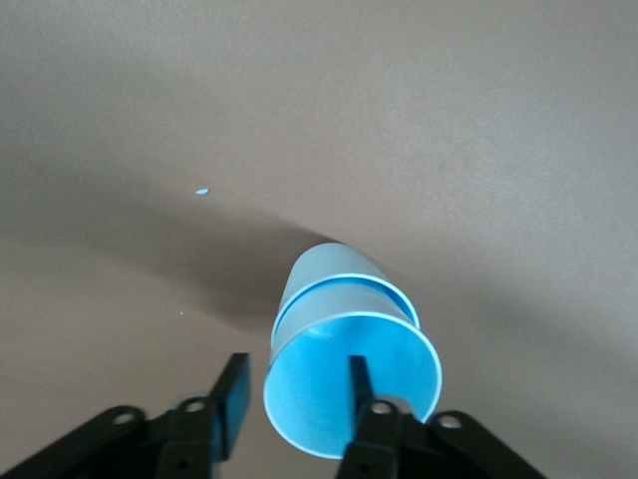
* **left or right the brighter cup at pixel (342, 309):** Right.
